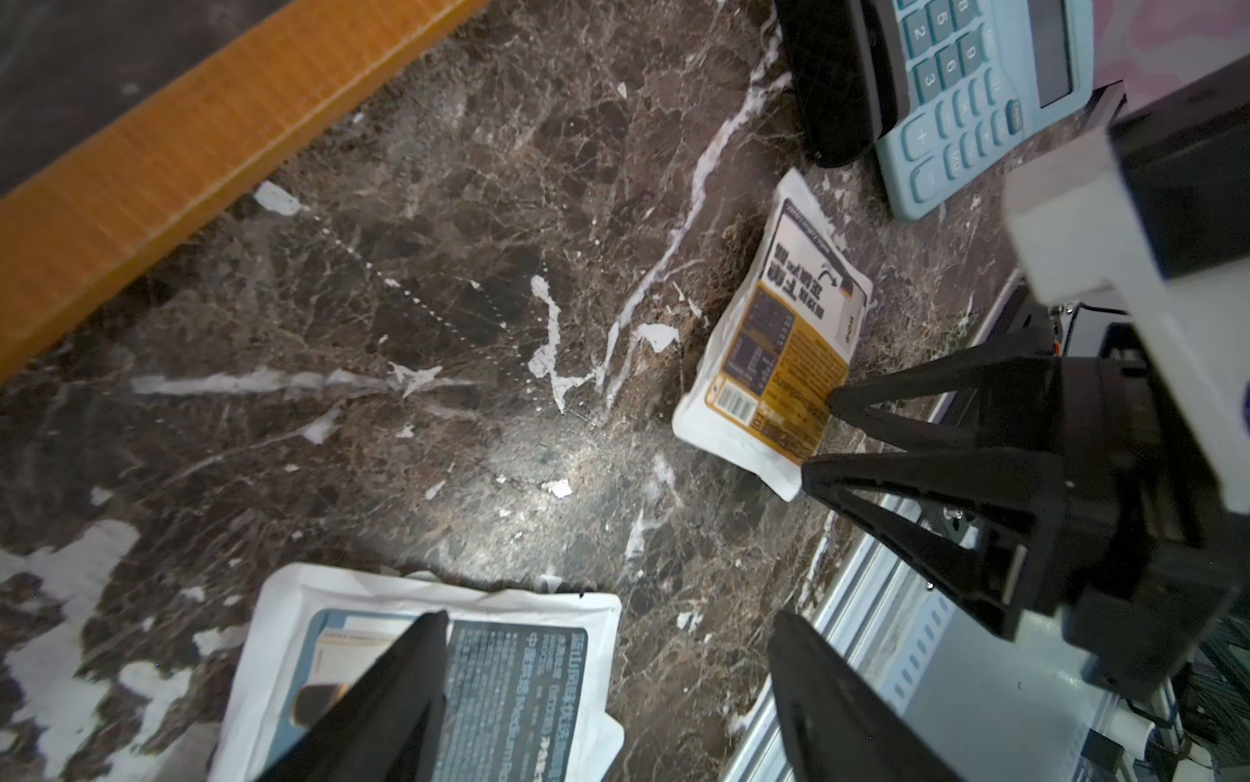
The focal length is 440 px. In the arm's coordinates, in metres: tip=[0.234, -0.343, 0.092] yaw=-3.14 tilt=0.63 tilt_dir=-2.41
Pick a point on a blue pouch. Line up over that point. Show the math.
Blue pouch: at (515, 676)
Where the gripper would land: (513, 524)
Error right in the image: about 0.000 m
Error up in the image: about -0.056 m
Image right, in the arm's axes = (cos(yaw), sin(yaw)) = (cos(-3.14), sin(-3.14)) = (-1.000, -0.002)
Image up, in the arm's axes = (-sin(yaw), cos(yaw)) = (0.002, -1.000)
Move = error right * image right + error up * image up = 0.000 * (-1.000, -0.002) + (-0.056) * (0.002, -1.000) = (0.000, 0.056) m
New position = tip + move = (0.234, -0.343) + (0.000, 0.056) = (0.234, -0.287) m
Distance to move = sqrt(0.000^2 + 0.056^2) = 0.056 m
Lined up to begin with (within 0.02 m)? 0.056 >= 0.02, so no
